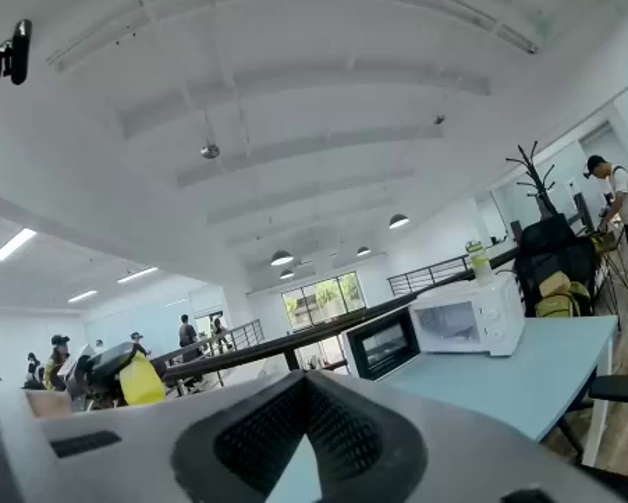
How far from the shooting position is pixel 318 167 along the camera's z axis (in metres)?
4.15

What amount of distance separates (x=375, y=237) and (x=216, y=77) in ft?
21.04

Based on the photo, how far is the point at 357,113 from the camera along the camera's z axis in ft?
10.12

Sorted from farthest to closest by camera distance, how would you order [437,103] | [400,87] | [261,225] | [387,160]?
1. [261,225]
2. [387,160]
3. [437,103]
4. [400,87]

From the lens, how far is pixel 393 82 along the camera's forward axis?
2.46 m

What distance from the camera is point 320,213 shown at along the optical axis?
5.69 m

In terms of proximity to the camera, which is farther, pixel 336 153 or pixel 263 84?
pixel 336 153

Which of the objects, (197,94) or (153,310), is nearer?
(197,94)

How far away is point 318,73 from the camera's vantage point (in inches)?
85.91

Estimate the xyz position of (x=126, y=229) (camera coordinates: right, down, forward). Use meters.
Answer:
(-3.389, -0.450, 3.057)

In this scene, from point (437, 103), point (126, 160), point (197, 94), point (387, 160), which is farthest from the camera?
point (387, 160)

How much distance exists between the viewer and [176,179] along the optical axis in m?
3.06

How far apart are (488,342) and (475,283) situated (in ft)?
0.79

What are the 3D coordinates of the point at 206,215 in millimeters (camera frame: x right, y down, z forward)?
(-2368, -822, 4353)

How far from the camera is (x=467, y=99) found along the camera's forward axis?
9.772ft

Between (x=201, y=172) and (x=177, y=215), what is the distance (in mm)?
1277

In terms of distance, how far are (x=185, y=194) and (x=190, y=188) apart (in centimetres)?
17.8

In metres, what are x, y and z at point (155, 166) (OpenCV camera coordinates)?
(-2.349, -1.297, 2.601)

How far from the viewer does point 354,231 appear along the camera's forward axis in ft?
22.87

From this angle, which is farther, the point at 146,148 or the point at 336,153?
the point at 336,153

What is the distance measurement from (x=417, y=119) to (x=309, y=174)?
7.866 feet

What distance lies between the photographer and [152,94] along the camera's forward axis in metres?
1.65

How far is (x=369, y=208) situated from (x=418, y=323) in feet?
17.80
